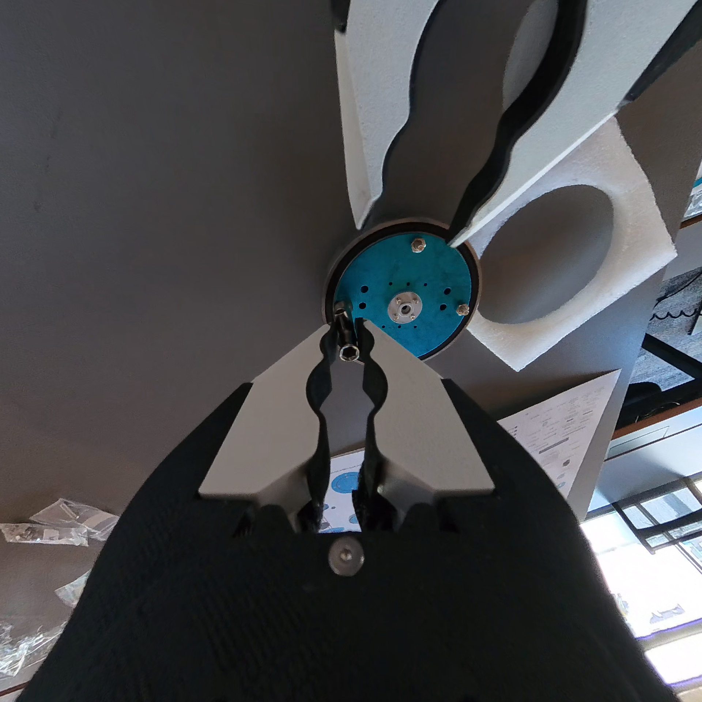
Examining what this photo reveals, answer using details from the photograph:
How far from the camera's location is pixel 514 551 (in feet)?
0.18

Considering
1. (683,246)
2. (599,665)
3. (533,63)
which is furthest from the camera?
(683,246)

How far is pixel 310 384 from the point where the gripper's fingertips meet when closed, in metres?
0.06

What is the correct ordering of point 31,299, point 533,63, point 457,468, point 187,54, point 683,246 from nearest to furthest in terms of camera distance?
point 457,468 < point 533,63 < point 187,54 < point 31,299 < point 683,246

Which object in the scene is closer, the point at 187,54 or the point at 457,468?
the point at 457,468

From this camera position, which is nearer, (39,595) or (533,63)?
(533,63)

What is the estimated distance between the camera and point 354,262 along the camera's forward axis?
15.5cm

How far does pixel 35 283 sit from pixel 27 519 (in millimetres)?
237

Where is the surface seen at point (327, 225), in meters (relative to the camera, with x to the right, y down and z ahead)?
(-0.013, -0.070, 0.163)

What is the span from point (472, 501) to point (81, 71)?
0.20 m

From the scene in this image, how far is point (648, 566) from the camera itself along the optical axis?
2.48 m

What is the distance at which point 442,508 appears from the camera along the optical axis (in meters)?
0.06

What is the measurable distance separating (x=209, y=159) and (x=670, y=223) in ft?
0.96

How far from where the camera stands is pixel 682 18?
6.6cm

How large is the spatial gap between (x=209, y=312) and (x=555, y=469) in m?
0.42

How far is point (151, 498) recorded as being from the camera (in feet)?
0.21

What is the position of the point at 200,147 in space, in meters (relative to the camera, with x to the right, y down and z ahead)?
(-0.069, -0.093, 0.134)

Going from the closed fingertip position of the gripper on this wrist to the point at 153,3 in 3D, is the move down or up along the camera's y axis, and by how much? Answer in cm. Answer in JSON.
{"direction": "up", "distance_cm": 11.5}

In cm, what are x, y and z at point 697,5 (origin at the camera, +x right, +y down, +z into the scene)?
(7.6, -7.5, 6.4)

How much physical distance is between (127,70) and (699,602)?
13.249ft

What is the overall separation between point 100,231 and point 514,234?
0.756ft

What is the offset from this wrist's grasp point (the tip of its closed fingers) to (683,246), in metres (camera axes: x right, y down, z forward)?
(0.912, -0.271, 0.652)

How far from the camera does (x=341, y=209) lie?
0.525 ft

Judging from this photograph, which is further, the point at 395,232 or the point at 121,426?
the point at 121,426

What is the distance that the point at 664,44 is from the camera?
2.74 inches

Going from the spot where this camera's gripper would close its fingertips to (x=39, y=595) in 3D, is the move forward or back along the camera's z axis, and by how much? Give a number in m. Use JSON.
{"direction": "forward", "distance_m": 0.174}

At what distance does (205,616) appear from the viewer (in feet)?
0.14
